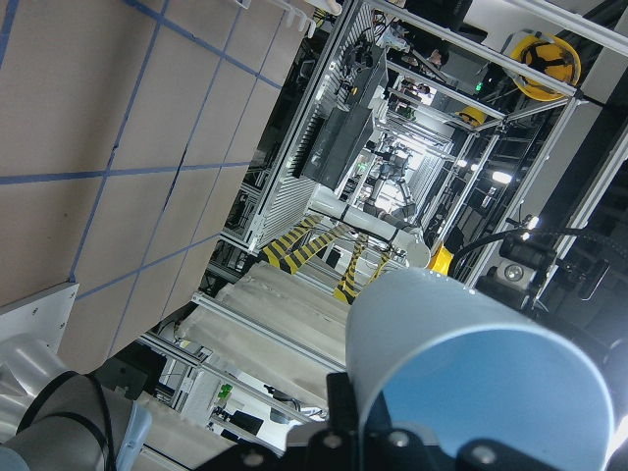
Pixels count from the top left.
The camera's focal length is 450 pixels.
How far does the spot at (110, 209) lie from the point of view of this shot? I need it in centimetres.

Depth: 75.8 centimetres.

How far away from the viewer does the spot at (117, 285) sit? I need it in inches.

About 36.3 inches.

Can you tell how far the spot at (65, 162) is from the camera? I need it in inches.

About 23.5 inches.

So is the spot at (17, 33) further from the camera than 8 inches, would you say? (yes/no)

Yes

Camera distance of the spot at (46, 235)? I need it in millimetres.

I'd estimate 634 millimetres.

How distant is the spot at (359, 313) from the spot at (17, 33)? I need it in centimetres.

My estimate is 46.3 centimetres.

